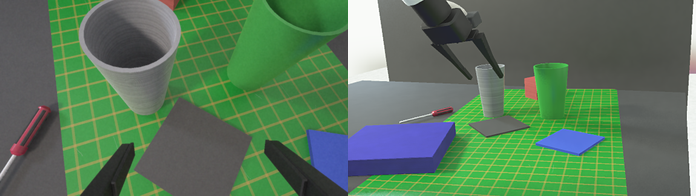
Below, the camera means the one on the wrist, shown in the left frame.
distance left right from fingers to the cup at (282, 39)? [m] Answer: Probably 0.070 m to the right.
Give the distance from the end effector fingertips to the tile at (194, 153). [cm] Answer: Roughly 10.2 cm.
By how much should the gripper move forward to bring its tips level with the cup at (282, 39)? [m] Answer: The cup at (282, 39) is 0.060 m ahead.
